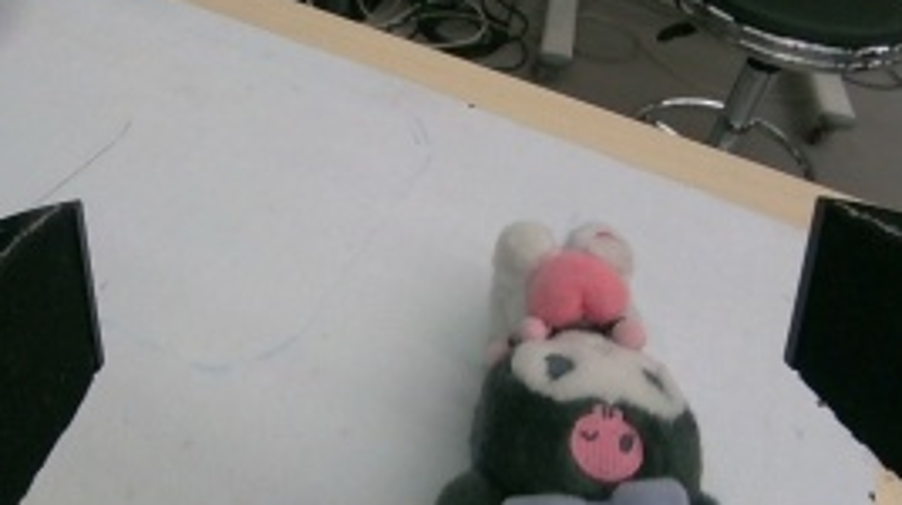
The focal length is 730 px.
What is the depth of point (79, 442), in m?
0.230
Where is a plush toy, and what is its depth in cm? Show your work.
Position in the image: (560, 284)
Edge pixels: (493, 286), (627, 286)
Size in the image = 627 - 493 = 134 px
Real size: about 4.3 cm
Depth = focal length * real size / size in the image = 730 * 4.3 / 134 = 23.4 cm
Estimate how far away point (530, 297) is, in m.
0.229
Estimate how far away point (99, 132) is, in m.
0.344
